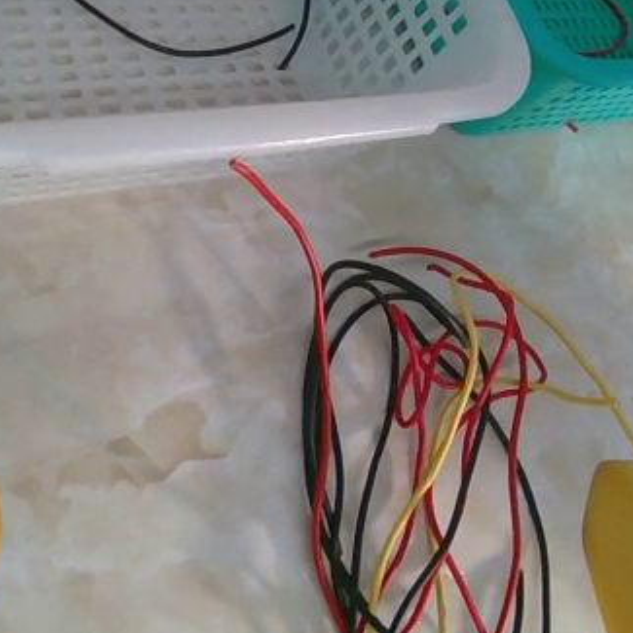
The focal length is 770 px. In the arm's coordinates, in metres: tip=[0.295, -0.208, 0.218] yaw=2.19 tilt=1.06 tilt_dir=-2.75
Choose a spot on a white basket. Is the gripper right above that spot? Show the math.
White basket: pixel (493, 74)
Spot straight below the gripper: (61, 618)
Error right in the image ≈ 0.121 m
Error up in the image ≈ 0.189 m
Image right, in the arm's axes = (cos(yaw), sin(yaw)) = (cos(2.19), sin(2.19)) = (-0.580, 0.814)
Image up, in the arm's axes = (-sin(yaw), cos(yaw)) = (-0.814, -0.580)
Move = error right × image right + error up × image up = 0.121 × (-0.580, 0.814) + 0.189 × (-0.814, -0.580) = (-0.224, -0.011) m
Goal = tip + move = (0.295, -0.208) + (-0.224, -0.011) = (0.071, -0.219) m
Length of the move = √((-0.224)² + (-0.011)²) = 0.224 m
Lined up (within 0.02 m)? 0.224 ≥ 0.02, so no
